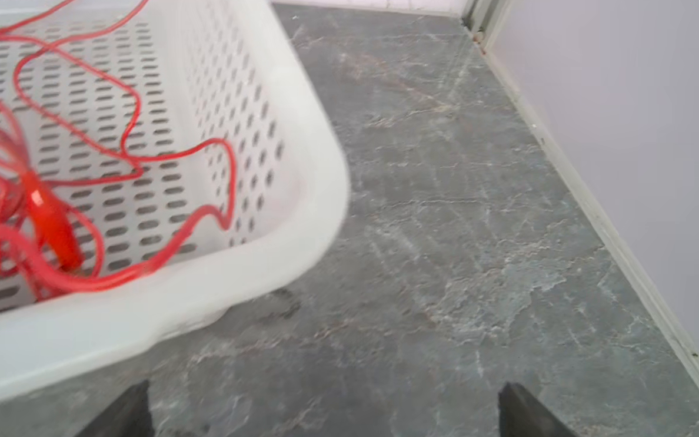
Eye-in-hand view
[request] What distance is pixel <430, 111> from the camera at?
[reply] 324 mm
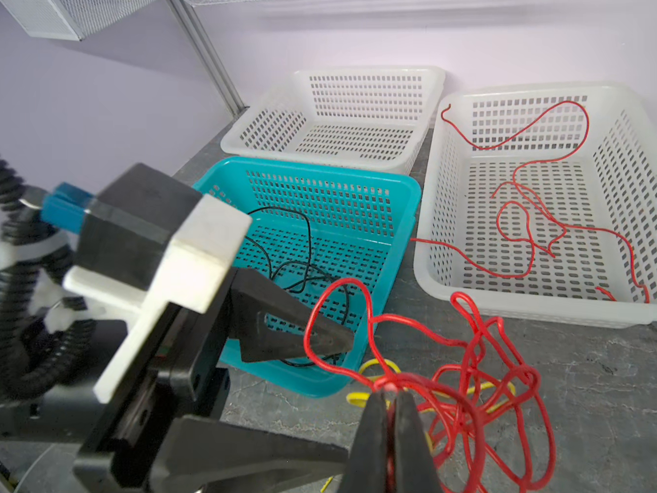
[request] What distance is pixel <200, 101> from the camera at?
[reply] 879 mm
